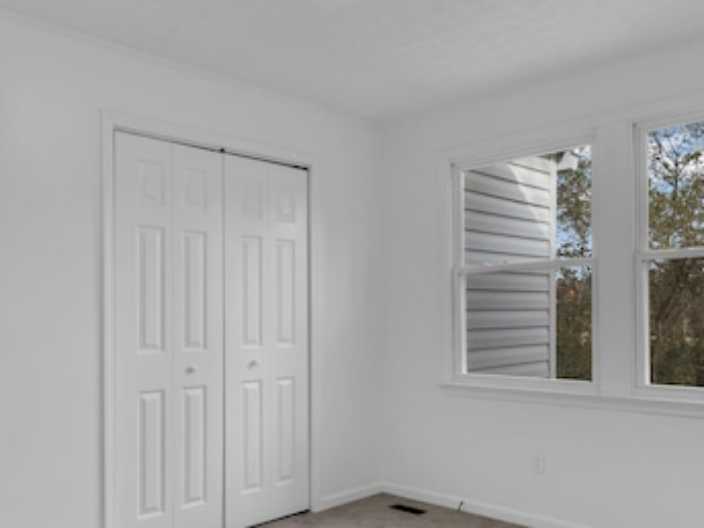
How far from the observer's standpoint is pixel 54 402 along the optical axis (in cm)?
303

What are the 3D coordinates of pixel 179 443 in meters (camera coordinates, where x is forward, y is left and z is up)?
(3.49, 0.87, -0.91)

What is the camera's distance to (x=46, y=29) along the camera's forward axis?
3140 millimetres

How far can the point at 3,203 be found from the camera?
2937 mm

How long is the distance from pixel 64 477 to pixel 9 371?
538mm

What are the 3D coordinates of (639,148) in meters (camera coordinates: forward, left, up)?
(3.56, -1.42, 0.56)

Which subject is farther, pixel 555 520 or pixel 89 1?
pixel 555 520

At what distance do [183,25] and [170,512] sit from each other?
7.50 ft

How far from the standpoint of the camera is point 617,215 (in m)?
3.58

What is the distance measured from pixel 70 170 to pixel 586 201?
255 centimetres

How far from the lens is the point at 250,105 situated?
12.9 ft

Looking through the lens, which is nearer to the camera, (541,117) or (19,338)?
(19,338)

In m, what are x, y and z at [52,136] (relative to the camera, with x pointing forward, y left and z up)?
(3.12, 1.30, 0.55)

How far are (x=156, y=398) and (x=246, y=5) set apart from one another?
6.04 feet

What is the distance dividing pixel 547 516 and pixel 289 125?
2609 millimetres

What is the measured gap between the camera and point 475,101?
420 cm

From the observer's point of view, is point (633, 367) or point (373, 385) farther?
point (373, 385)

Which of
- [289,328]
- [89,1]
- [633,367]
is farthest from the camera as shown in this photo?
[289,328]

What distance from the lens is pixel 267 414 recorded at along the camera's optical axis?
3.93 m

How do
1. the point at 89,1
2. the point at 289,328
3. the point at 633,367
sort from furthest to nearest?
1. the point at 289,328
2. the point at 633,367
3. the point at 89,1

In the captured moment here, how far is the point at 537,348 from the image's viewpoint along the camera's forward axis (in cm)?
395

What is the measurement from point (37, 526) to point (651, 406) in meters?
2.86

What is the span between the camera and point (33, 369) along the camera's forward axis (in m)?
2.98
